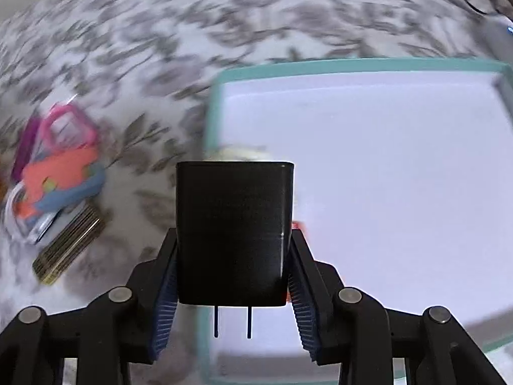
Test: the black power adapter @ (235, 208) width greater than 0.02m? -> yes
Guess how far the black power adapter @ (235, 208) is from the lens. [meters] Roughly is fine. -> 0.10m or so.
